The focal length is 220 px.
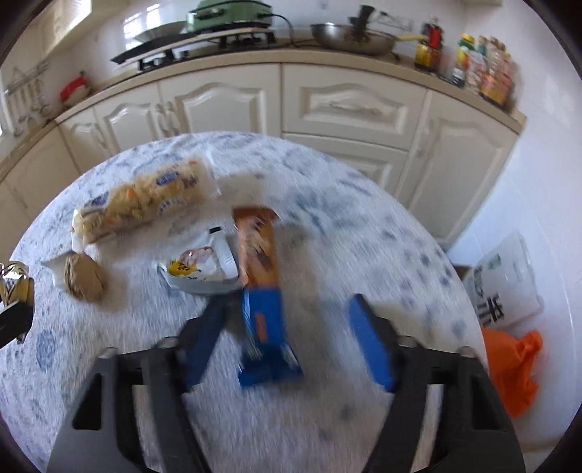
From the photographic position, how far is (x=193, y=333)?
2.98 inches

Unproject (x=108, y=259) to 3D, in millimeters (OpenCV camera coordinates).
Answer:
(-141, 16, 138)

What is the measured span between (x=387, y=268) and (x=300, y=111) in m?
0.555

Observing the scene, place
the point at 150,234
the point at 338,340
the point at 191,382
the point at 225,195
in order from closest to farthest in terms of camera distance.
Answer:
the point at 191,382 < the point at 338,340 < the point at 150,234 < the point at 225,195

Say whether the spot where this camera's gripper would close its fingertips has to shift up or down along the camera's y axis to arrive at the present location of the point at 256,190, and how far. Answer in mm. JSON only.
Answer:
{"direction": "up", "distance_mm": 76}

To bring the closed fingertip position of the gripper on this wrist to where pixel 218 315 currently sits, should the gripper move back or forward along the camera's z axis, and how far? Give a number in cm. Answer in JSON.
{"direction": "back", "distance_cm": 3.5}

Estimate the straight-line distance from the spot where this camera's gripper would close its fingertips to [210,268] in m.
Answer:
0.052

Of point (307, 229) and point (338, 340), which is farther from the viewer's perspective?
point (307, 229)

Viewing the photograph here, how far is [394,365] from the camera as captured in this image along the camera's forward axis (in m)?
0.062

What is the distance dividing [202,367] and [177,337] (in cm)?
1.5

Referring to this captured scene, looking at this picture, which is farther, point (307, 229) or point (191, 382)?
point (307, 229)

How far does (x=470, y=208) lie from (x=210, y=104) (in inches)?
39.67

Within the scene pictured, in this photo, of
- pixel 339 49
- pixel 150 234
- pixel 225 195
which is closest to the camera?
pixel 150 234

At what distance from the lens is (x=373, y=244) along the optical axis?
147 mm

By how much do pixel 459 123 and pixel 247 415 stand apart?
768 millimetres

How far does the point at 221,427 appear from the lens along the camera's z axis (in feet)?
0.256

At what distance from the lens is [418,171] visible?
61.9cm

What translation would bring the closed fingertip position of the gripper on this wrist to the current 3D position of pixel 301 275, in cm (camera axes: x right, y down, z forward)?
(0.8, -1.5, 0.4)

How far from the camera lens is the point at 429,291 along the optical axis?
0.403 ft

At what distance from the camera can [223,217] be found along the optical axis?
16.3cm

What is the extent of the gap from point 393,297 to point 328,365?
57 mm

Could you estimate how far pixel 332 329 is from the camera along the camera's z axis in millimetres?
112

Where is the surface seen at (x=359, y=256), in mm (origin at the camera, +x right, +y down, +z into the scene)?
(48, 11, 141)

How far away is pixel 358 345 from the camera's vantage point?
105 millimetres

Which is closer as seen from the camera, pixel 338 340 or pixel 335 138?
pixel 338 340

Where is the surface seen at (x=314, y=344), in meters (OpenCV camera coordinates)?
(0.015, 0.054, 0.107)

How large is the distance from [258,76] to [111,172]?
45.4 centimetres
